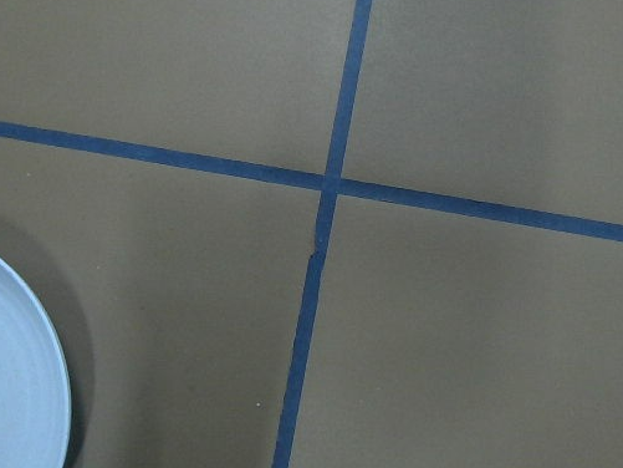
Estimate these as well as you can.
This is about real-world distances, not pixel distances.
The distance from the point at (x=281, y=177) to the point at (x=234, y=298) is 8.2 cm.
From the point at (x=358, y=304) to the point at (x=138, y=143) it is 17.4 cm.
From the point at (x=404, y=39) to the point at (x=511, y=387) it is 22.6 cm.
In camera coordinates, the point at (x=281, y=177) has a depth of 36.4 cm.
